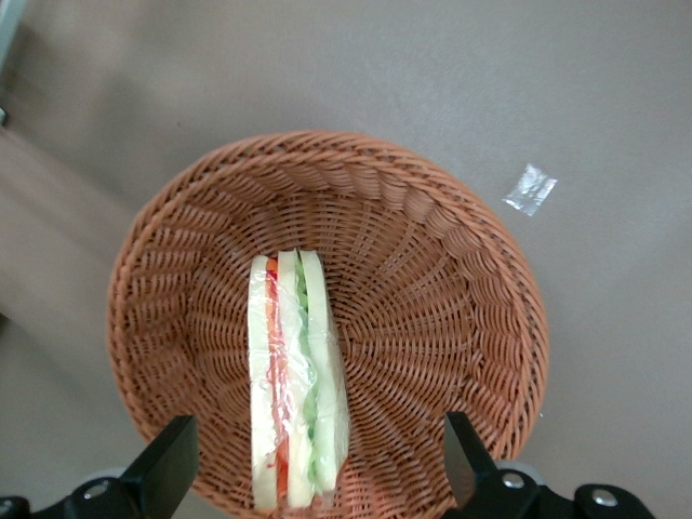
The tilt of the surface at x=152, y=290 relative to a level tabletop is 62°.
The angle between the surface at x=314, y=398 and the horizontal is 51°.
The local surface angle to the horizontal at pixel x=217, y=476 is 62°.
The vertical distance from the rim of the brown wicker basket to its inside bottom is 47 mm.
